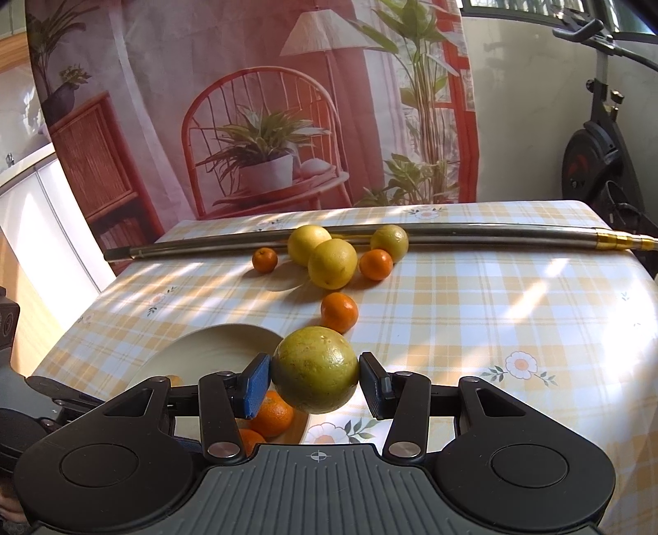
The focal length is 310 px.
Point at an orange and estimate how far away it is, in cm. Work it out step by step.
Position in the image: (339, 312)
Edge pixels: (321, 304), (356, 320)
Size in the image = sqrt((356 - 321)**2 + (320 - 304)**2) = 38 px
Actual size ~ 3.7 cm
Depth = focal length * actual size / size in the image = 310 * 3.7 / 38 = 30.2 cm
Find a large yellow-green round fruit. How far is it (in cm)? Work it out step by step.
Position in the image: (304, 238)
Edge pixels: (291, 258), (319, 226)
Size in the image = sqrt((319 - 291)**2 + (258 - 226)**2) = 43 px
Actual size ~ 5.3 cm
Depth = focal length * actual size / size in the image = 310 * 5.3 / 43 = 38.2 cm
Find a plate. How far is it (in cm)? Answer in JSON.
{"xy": [229, 346], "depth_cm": 30.0}
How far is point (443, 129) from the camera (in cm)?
79.3
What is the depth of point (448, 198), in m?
0.93
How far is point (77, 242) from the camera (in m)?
1.03
